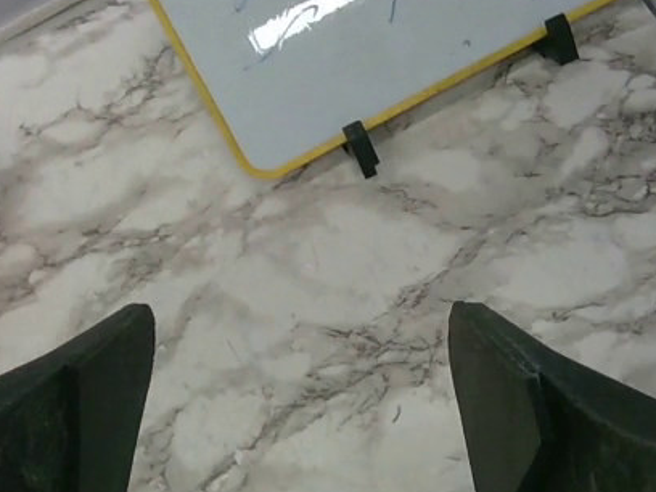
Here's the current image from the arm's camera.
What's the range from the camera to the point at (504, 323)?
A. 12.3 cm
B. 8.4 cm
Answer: A. 12.3 cm
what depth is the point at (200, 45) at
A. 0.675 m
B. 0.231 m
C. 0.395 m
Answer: C. 0.395 m
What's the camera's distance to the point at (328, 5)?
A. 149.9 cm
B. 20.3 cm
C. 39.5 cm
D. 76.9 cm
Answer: C. 39.5 cm
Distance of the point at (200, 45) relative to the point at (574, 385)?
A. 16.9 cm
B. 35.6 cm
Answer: B. 35.6 cm
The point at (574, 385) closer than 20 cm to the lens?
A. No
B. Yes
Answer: B. Yes
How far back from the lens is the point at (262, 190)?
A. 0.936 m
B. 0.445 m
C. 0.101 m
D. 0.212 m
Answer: B. 0.445 m
